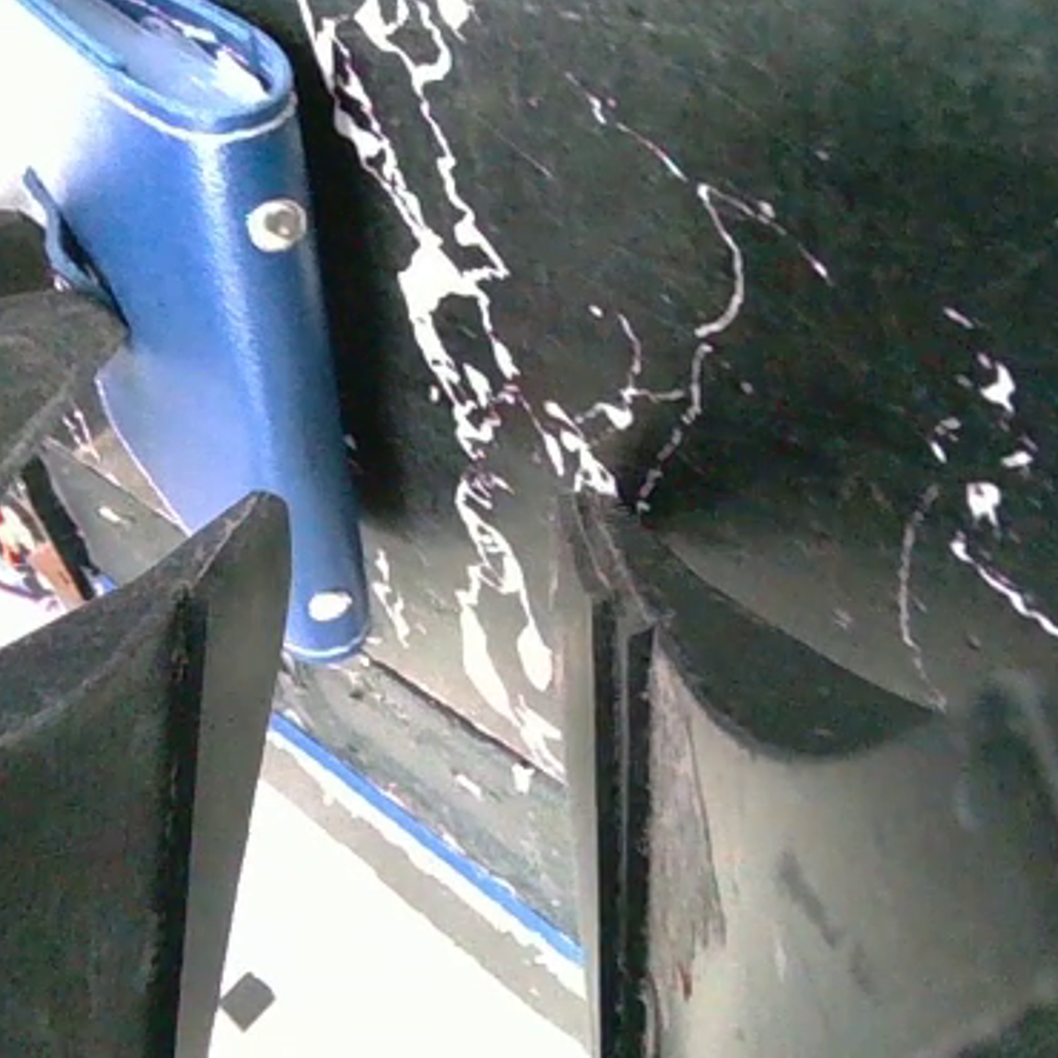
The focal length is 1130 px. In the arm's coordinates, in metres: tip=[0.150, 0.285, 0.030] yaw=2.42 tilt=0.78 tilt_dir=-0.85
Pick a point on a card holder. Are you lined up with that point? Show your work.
Card holder: at (207, 258)
Where the gripper would land if lowered straight down: (502, 443)
Gap right in the picture ≈ -0.029 m
Gap up in the picture ≈ 0.030 m
Picture right, in the arm's axes = (cos(yaw), sin(yaw)) = (cos(2.42), sin(2.42)) = (-0.751, 0.661)
Picture up, in the arm's axes = (-sin(yaw), cos(yaw)) = (-0.661, -0.751)
Move = gap right * picture right + gap up * picture up = -0.029 * (-0.751, 0.661) + 0.030 * (-0.661, -0.751) = (0.002, -0.042) m
New position = tip + move = (0.150, 0.285) + (0.002, -0.042) = (0.152, 0.243) m
Length of the move = sqrt(0.002^2 + (-0.042)^2) = 0.042 m
Lined up (within 0.02 m)? 0.042 >= 0.02, so no
